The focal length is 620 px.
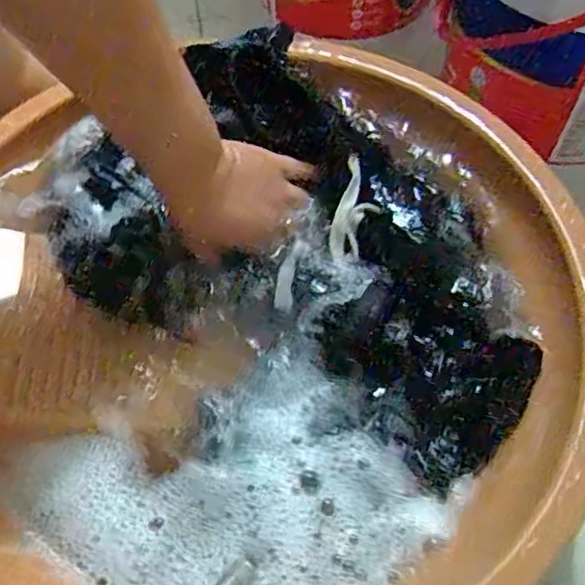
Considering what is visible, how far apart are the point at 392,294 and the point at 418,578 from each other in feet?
0.617

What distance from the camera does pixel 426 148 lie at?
1.678 feet

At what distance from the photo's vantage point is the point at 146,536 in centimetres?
39.3

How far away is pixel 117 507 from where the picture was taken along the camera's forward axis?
15.88 inches

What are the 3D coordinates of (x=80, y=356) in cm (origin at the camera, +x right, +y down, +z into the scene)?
(-15.3, 4.6, 44.4)

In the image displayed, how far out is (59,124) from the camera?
19.11 inches

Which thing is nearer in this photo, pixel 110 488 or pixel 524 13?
pixel 110 488

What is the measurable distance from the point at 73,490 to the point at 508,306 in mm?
328

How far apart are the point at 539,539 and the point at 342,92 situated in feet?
1.204

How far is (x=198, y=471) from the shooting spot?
40.8cm

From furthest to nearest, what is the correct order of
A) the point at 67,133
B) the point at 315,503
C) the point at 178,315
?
1. the point at 67,133
2. the point at 178,315
3. the point at 315,503

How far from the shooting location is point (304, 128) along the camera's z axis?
50.4 centimetres

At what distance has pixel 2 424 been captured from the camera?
1.375 feet

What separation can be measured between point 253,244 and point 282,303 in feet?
0.173

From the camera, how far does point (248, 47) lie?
1.696 ft

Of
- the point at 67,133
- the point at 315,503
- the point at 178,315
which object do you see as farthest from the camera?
the point at 67,133

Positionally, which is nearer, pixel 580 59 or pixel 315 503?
pixel 315 503

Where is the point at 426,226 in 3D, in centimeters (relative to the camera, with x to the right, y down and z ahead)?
(10.3, -5.1, 48.2)

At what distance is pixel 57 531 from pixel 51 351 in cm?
12.2

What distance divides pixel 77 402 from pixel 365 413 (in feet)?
0.659

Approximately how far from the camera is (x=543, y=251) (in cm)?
47.2

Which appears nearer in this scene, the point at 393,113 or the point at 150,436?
the point at 150,436

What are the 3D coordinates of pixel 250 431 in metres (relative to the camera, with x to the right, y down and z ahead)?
(-0.028, 0.092, 0.412)
